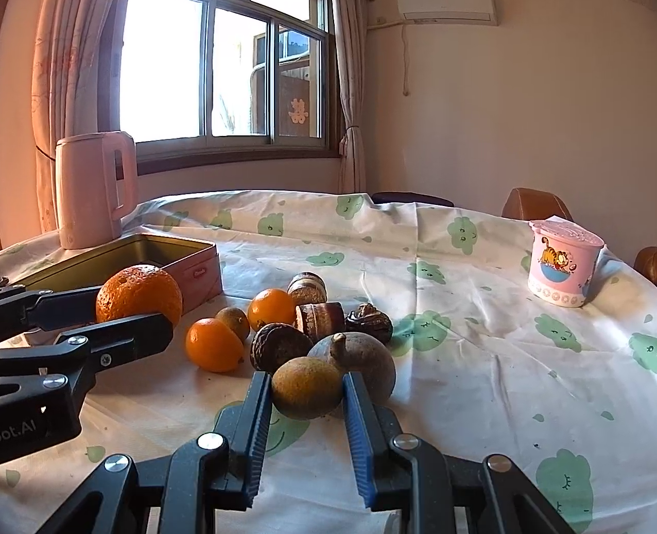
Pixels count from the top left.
Point (73,87) is at a depth of 0.70 m.
The camera is separated from point (369,61) by 2.30 m.
The range from the camera to point (338,322) is 0.21 m.
Checking point (193,107) against point (293,48), the farther from the camera turns out to be point (293,48).
The distance from the camera to point (378,87) comes out to 2.36 m.
From where the picture was taken, point (535,194) is about 1.21 m away.
In the real scene, point (293,48) and point (193,107) are separated by 1.03 m, point to point.
